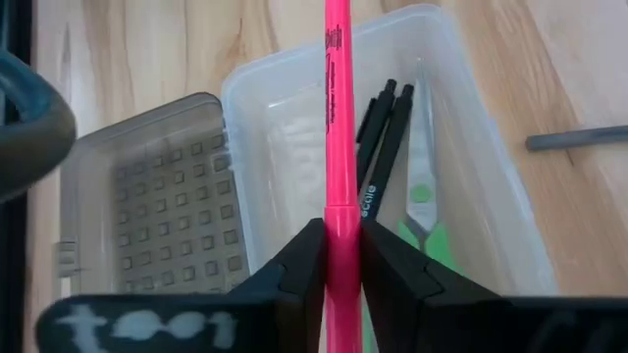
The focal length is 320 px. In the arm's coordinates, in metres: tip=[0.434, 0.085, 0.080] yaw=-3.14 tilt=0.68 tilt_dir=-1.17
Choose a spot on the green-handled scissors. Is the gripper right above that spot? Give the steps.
Green-handled scissors: pixel (421, 211)
Where the gripper would land: (345, 235)
Gap right in the picture ≈ 0.027 m
Gap up in the picture ≈ 0.018 m
Picture right, in the arm's axes = (cos(yaw), sin(yaw)) = (cos(-3.14), sin(-3.14)) = (-1.000, -0.002)
Picture up, in the arm's axes = (-sin(yaw), cos(yaw)) = (0.002, -1.000)
Move = gap right × picture right + gap up × picture up = 0.027 × (-1.000, -0.002) + 0.018 × (0.002, -1.000) = (-0.027, -0.018) m
Target = tip + move = (0.434, 0.085) + (-0.027, -0.018) = (0.407, 0.067) m
Length of the move = √((-0.027)² + (-0.018)²) = 0.032 m
Lined up (within 0.02 m)? 0.032 ≥ 0.02, so no
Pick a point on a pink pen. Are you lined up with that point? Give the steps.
Pink pen: pixel (339, 127)
Where the gripper would land: (345, 235)
Gap right in the picture ≈ 0.003 m
Gap up in the picture ≈ 0.031 m
Picture right, in the arm's axes = (cos(yaw), sin(yaw)) = (cos(-3.14), sin(-3.14)) = (-1.000, -0.002)
Picture up, in the arm's axes = (-sin(yaw), cos(yaw)) = (0.002, -1.000)
Move = gap right × picture right + gap up × picture up = 0.003 × (-1.000, -0.002) + 0.031 × (0.002, -1.000) = (-0.003, -0.031) m
Target = tip + move = (0.434, 0.085) + (-0.003, -0.031) = (0.431, 0.054) m
Length of the move = √((-0.003)² + (-0.031)²) = 0.031 m
Lined up (within 0.02 m)? 0.031 ≥ 0.02, so no
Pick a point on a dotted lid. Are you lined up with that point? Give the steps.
Dotted lid: pixel (147, 202)
Where the gripper would land: (345, 235)
Gap right in the picture ≈ -0.162 m
Gap up in the picture ≈ 0.034 m
Picture right, in the arm's axes = (cos(yaw), sin(yaw)) = (cos(-3.14), sin(-3.14)) = (-1.000, -0.002)
Picture up, in the arm's axes = (-sin(yaw), cos(yaw)) = (0.002, -1.000)
Move = gap right × picture right + gap up × picture up = -0.162 × (-1.000, -0.002) + 0.034 × (0.002, -1.000) = (0.162, -0.034) m
Target = tip + move = (0.434, 0.085) + (0.162, -0.034) = (0.596, 0.051) m
Length of the move = √(0.162² + (-0.034)²) = 0.166 m
Lined up (within 0.02 m)? 0.166 ≥ 0.02, so no
